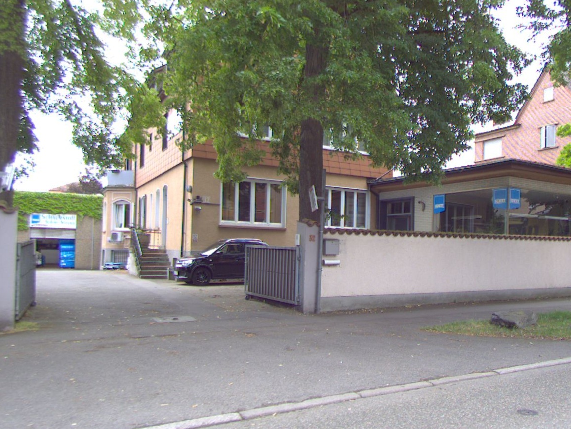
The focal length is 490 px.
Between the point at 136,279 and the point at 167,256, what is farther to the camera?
the point at 167,256

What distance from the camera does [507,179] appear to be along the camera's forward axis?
16719 mm

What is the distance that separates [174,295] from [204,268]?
4.73 metres

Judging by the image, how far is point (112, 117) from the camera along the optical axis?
1564 centimetres

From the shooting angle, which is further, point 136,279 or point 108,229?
point 108,229

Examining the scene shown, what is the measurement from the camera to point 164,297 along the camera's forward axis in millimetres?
11893

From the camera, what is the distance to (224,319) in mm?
8984

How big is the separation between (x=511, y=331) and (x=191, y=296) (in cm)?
754

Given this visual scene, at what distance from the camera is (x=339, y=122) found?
8393 millimetres

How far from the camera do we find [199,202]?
19.1 metres

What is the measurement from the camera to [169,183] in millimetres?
21850

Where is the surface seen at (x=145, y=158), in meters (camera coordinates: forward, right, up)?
(26.59, -7.27, 2.80)

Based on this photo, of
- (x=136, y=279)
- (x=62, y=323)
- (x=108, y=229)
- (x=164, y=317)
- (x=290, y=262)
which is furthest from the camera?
(x=108, y=229)

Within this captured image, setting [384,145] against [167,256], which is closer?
[384,145]

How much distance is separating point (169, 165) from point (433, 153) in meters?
14.3

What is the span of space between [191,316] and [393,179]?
13.9m

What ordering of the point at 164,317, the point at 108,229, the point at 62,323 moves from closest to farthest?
1. the point at 62,323
2. the point at 164,317
3. the point at 108,229

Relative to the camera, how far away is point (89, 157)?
13.6m

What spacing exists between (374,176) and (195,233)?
27.5ft

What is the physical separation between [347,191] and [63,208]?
2569cm

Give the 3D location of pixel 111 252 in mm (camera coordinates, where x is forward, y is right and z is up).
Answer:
(31137, -10675, -2257)

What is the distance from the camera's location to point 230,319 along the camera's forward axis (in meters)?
8.99

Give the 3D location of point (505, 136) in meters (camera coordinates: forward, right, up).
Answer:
(33.77, 15.61, 5.36)
